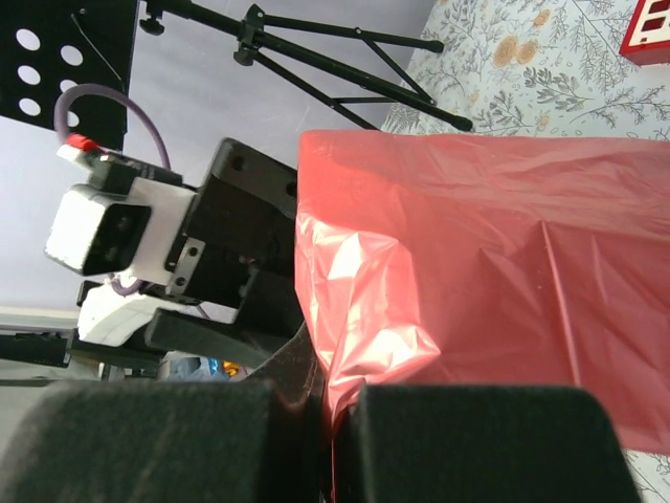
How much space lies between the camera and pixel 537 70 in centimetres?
48.6

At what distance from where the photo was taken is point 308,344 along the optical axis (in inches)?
3.96

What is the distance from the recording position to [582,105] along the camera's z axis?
425 mm

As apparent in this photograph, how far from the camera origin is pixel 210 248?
250 millimetres

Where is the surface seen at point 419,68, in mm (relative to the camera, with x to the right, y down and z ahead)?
(148, -331, 723)

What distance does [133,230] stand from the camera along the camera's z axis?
0.226 meters

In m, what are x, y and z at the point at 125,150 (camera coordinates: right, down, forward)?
(-0.379, -0.190, 0.736)

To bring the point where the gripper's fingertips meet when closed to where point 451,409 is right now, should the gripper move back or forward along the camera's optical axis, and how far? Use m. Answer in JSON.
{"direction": "back", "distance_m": 0.117}

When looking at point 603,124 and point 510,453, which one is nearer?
point 510,453

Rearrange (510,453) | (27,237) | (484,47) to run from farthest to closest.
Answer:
(27,237), (484,47), (510,453)

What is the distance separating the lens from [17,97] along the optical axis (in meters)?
0.512

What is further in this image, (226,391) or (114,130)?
(114,130)

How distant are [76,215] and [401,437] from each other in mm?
213

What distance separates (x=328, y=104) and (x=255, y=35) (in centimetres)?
15.6

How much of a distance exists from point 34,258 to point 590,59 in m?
0.959

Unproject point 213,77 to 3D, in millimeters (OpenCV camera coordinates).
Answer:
(-217, -318, 726)

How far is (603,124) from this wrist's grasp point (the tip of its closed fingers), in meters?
0.396

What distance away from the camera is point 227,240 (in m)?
0.245

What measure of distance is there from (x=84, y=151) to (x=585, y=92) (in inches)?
18.12

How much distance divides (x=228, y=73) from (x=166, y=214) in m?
0.578

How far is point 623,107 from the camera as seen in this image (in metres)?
0.387

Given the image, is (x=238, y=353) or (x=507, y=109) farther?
(x=507, y=109)

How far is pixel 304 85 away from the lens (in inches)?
24.04

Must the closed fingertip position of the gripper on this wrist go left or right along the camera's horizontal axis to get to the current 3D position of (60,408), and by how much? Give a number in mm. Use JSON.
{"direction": "left", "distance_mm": 21}

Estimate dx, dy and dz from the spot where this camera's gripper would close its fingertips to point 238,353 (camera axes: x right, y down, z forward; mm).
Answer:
(-54, 37, 86)

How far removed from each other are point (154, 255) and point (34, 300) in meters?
0.797

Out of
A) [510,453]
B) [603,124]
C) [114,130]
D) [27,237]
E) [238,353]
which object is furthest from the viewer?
[27,237]
